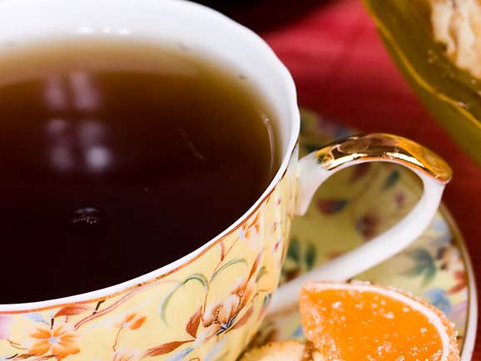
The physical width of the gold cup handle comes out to 0.027 meters.
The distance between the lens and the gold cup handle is 0.351 meters.
